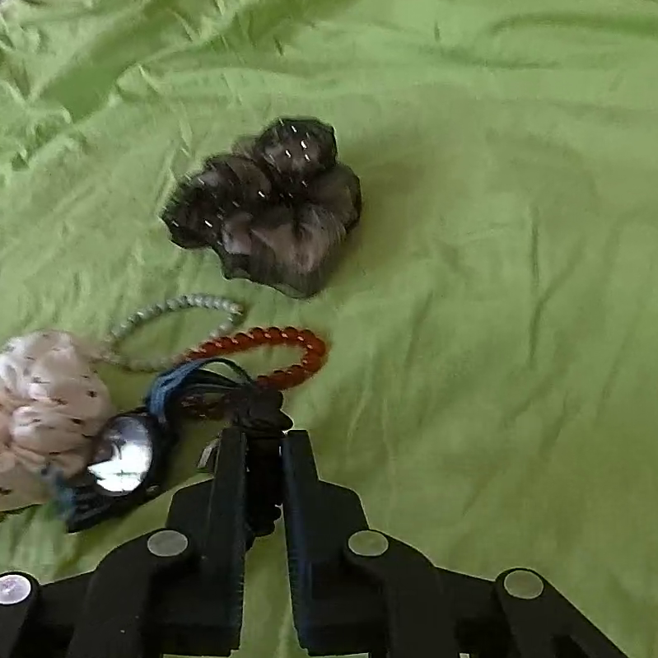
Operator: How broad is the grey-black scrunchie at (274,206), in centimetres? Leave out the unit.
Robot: 7.7
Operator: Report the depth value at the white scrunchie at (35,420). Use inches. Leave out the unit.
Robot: 7.9
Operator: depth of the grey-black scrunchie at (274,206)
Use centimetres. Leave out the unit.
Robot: 22.9
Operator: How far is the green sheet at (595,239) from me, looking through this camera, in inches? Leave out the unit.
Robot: 7.0
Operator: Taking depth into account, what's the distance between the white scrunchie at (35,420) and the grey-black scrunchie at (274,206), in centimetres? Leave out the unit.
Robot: 14.4
